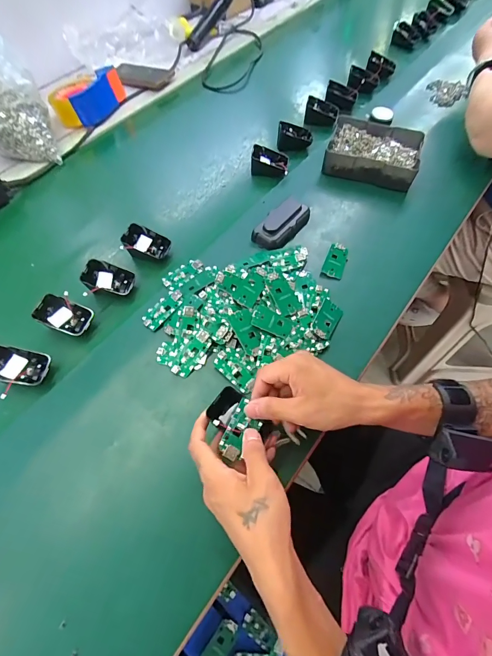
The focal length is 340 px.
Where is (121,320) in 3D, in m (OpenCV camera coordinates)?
(-0.178, -0.011, 0.483)

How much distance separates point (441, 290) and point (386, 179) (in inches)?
20.18

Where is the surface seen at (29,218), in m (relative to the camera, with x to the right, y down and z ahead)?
(-0.433, -0.219, 0.676)

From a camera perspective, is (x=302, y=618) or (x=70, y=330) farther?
(x=70, y=330)

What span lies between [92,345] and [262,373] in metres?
0.253

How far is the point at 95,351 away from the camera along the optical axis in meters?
0.457

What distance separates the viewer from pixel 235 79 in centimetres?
84.5

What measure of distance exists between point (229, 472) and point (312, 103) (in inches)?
27.79

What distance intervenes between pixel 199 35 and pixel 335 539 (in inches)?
47.12

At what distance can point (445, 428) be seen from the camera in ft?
1.071

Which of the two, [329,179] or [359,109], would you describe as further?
[359,109]

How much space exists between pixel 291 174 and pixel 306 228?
0.428ft

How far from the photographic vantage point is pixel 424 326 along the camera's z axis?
1116 mm

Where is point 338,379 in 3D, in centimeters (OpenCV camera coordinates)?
(9.2, 5.2, 33.9)

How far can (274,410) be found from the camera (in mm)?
341

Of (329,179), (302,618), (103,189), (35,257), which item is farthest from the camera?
(103,189)

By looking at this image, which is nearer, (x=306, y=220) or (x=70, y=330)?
(x=70, y=330)

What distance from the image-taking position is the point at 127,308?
493 mm

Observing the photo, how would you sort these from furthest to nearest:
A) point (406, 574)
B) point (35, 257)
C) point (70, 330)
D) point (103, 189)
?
point (103, 189)
point (35, 257)
point (70, 330)
point (406, 574)

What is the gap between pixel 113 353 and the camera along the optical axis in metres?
0.451

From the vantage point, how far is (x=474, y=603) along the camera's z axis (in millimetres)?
258

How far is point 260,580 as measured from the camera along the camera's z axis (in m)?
0.269

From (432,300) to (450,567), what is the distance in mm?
841
